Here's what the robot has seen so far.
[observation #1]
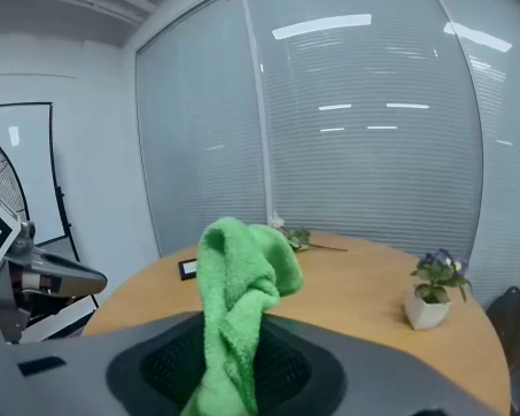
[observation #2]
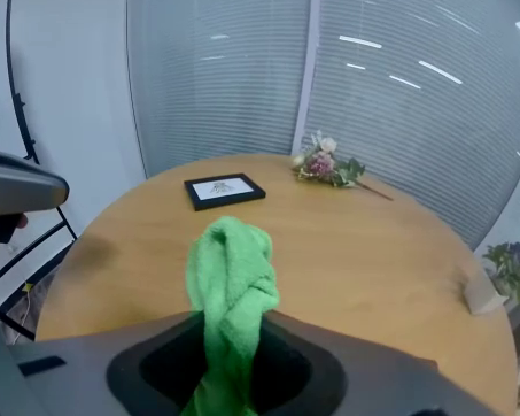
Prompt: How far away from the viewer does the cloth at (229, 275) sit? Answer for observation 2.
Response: 92 millimetres

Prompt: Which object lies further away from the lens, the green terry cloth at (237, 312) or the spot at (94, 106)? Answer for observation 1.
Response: the spot at (94, 106)

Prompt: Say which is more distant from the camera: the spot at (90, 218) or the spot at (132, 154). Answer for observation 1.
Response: the spot at (132, 154)

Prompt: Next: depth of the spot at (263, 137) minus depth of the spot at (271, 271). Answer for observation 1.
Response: 776 millimetres

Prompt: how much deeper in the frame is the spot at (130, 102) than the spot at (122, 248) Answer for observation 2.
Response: 684 millimetres

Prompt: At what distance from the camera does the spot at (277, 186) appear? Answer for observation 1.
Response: 902 millimetres

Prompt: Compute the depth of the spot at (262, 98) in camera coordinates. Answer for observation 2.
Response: 696 millimetres

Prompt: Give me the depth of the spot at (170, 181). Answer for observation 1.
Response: 1169 millimetres

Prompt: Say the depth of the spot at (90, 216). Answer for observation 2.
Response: 1024 millimetres

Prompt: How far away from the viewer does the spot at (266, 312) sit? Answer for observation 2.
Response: 87 millimetres

